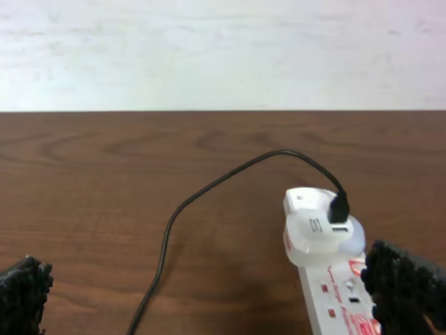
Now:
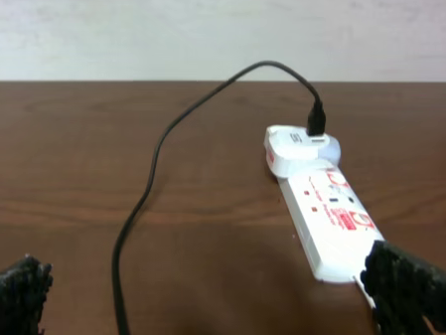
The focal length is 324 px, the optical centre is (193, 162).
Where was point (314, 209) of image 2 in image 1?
[331, 313]
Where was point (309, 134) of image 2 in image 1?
[330, 221]
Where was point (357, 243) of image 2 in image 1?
out of view
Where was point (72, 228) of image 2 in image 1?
[83, 315]
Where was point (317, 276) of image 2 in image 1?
out of view
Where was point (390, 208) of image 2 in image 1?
hidden
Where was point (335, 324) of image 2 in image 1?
out of view
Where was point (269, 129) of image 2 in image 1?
[290, 196]
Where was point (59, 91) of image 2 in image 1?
[74, 126]
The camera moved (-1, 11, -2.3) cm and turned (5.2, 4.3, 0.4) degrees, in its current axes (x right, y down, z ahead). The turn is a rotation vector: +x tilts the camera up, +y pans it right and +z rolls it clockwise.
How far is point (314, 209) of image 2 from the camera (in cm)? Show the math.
Match in image 1: (331, 313)
Lens distortion: small
With the camera's turn undone = (331, 313) rotated by (-5.2, -4.3, -0.4) degrees = (310, 344)
Shift in y = 344 − 209 = 135 px
Pixels from centre = 344 − 162 = 182 px
Depth = (focal length × move down − pixels from centre × move ahead) / shift = (324 × 11 − 182 × (-2.3)) / 135 = (3564 − (-418.6)) / 135 = 3982.6 / 135 = 29.5 cm
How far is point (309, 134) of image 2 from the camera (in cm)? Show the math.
Match in image 1: (330, 221)
Lens distortion: small
With the camera's turn undone = (330, 221) rotated by (-5.2, -4.3, -0.4) degrees = (305, 249)
Shift in y = 249 − 134 = 115 px
Pixels from centre = 249 − 162 = 87 px
Depth = (focal length × move down − pixels from centre × move ahead) / shift = (324 × 11 − 87 × (-2.3)) / 115 = (3564 − (-200.1)) / 115 = 3764.1 / 115 = 32.7 cm
